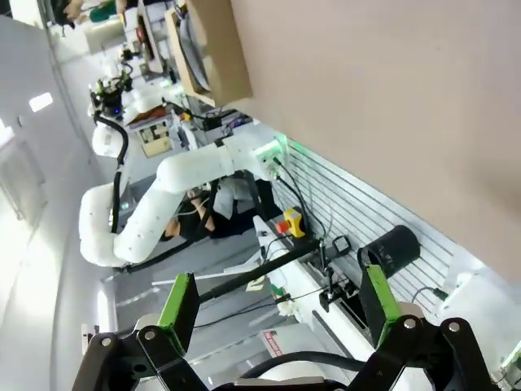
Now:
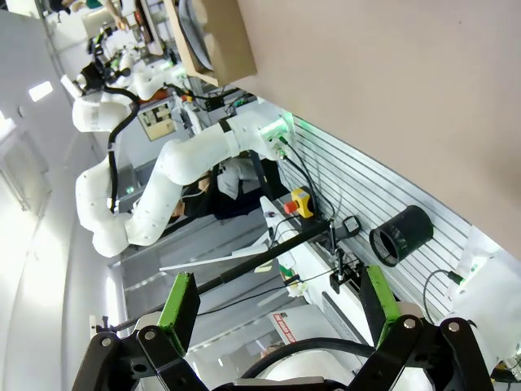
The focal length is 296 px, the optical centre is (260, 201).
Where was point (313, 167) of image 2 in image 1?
[306, 188]
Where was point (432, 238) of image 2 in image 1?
[419, 257]
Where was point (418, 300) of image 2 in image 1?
hidden
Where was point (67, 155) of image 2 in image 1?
[64, 168]
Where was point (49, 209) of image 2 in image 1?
[44, 220]
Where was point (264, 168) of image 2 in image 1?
[259, 188]
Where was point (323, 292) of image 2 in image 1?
[313, 311]
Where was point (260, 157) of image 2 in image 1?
[255, 178]
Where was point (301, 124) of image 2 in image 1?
[295, 146]
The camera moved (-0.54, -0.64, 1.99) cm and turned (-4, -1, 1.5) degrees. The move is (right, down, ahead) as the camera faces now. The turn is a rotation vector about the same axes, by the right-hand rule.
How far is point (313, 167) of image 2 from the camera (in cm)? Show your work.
Match in image 1: (306, 188)
Lens distortion: small
With the camera's turn undone = (306, 188) rotated by (4, 1, -1.5) degrees = (311, 166)
Shift in x = 311 - 313 = -2 px, too small to triangulate
Estimated depth: about 87.6 cm
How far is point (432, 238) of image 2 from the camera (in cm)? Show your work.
Match in image 1: (419, 257)
Lens distortion: too large to triangulate
Estimated depth: about 49.9 cm
